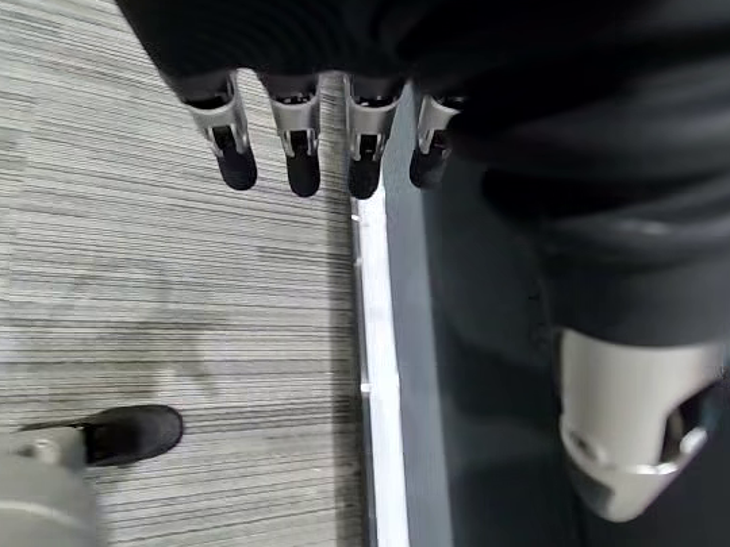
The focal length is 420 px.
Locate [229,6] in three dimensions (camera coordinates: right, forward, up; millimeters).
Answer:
(-22, 69, 43)

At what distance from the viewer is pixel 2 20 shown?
0.592 metres

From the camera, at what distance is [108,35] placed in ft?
2.133

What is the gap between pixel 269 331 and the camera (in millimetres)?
649

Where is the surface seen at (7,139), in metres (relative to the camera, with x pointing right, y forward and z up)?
(-0.470, 0.562, 0.176)

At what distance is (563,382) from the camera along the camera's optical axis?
0.068 metres

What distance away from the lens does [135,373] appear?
0.560 meters

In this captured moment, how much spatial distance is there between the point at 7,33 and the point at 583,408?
827 mm

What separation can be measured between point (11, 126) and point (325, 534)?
71.2 centimetres

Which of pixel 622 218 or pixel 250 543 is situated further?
pixel 250 543

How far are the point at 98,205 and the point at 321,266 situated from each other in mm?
329

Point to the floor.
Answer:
(127, 273)

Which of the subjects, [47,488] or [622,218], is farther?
[47,488]

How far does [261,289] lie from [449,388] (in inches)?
12.52

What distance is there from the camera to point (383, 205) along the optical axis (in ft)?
1.976

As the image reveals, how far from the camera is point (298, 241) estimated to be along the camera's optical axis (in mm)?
703

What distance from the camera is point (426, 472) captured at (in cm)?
53.8

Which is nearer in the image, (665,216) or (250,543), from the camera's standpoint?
(665,216)
